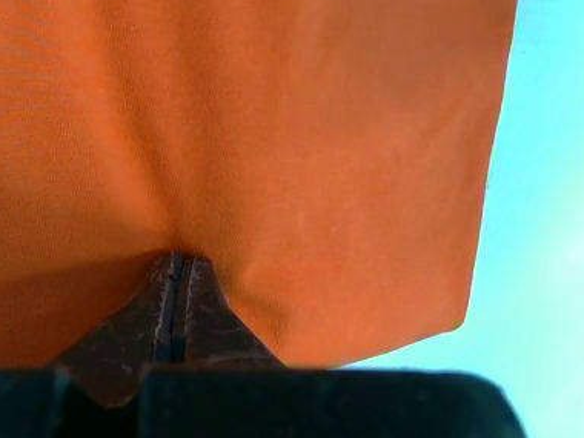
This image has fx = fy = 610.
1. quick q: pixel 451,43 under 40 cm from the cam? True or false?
True
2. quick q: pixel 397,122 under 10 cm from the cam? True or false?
False
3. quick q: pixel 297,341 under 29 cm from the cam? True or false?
True
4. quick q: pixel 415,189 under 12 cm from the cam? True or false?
False
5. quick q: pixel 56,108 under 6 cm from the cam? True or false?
False
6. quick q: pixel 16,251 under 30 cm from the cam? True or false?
True
